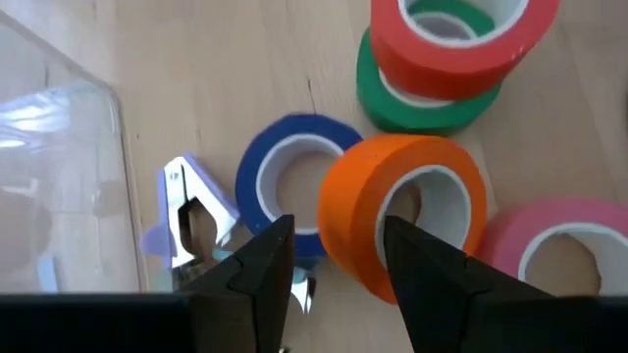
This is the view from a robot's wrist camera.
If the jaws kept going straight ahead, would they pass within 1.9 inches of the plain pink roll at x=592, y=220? no
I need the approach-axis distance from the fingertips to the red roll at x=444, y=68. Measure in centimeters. around 1.6 centimeters
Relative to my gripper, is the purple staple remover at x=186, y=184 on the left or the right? left
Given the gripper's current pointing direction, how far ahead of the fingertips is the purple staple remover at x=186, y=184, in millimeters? around 48 millimeters
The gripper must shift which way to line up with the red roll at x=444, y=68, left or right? right
